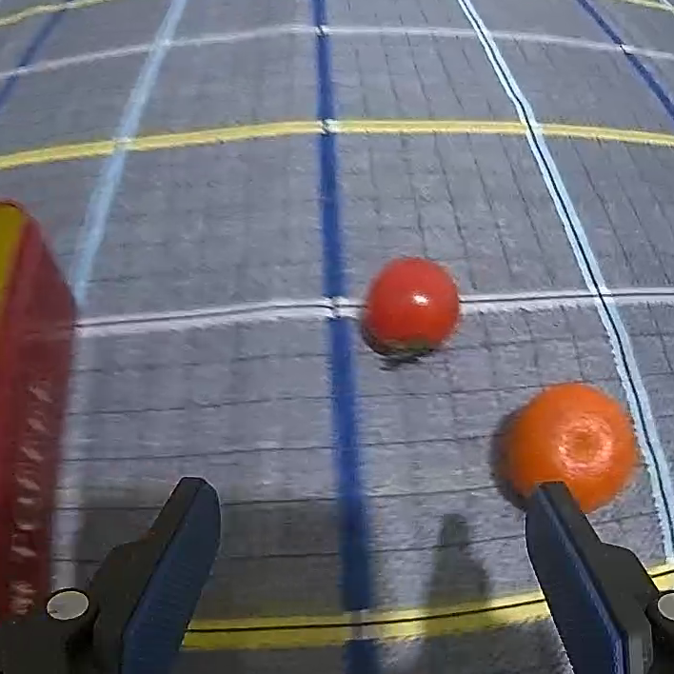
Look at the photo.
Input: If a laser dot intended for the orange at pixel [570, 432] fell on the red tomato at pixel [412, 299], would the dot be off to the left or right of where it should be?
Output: left
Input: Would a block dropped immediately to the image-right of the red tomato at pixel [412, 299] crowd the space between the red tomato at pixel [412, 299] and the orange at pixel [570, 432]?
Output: yes
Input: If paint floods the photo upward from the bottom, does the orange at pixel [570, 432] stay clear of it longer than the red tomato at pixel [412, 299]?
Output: no
